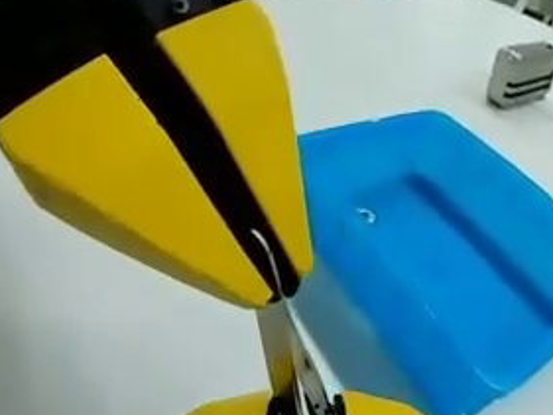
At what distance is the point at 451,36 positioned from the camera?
0.587 meters

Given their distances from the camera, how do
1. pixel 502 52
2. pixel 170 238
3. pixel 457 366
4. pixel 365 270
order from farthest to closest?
pixel 502 52, pixel 365 270, pixel 457 366, pixel 170 238

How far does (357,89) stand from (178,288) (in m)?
0.283

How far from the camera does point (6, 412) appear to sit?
14.7 centimetres

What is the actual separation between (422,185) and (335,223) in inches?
4.19

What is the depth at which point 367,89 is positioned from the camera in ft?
1.325

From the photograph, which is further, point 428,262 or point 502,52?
point 502,52

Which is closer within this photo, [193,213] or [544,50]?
[193,213]

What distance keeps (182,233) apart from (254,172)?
0.051 ft

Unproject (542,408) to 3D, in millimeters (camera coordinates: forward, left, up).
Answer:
(159, -130, -103)

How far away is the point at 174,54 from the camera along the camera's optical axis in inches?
2.47

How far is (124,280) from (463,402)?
0.577 ft

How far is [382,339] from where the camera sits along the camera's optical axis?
189 mm

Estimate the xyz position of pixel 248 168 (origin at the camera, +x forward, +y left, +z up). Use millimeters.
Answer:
(67, 4, 6)

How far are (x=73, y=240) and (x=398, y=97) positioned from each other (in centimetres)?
32.4

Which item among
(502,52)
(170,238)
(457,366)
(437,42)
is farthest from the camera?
(437,42)

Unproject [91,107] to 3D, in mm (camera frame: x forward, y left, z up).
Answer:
(55, 27, 14)

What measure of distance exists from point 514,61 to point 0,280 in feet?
1.564

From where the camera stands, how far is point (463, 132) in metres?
0.246

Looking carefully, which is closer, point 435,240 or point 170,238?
point 170,238

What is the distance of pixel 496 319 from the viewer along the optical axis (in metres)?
0.199

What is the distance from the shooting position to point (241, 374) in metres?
0.178

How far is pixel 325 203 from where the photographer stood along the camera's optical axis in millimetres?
205
